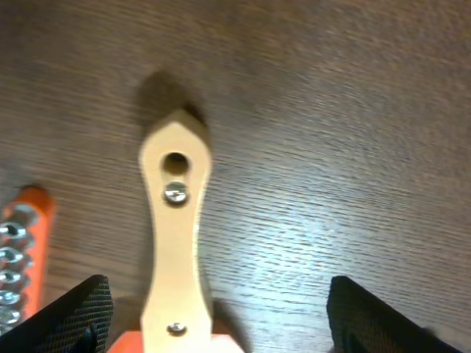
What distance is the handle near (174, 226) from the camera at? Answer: 5.0 inches
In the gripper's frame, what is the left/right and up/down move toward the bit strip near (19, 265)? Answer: 3.3 inches to the left, 0.8 inches down
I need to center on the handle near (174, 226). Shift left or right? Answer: left
